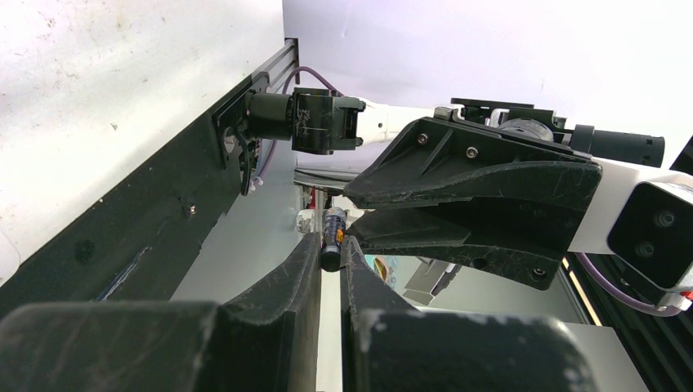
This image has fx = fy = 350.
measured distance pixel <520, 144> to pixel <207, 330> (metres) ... 0.186
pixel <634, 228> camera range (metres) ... 0.175
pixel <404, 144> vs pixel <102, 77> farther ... pixel <102, 77>
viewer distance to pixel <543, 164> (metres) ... 0.167
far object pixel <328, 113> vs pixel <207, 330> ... pixel <328, 113>
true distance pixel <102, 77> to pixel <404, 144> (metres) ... 0.202
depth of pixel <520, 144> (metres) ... 0.182
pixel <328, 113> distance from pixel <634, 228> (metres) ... 0.331
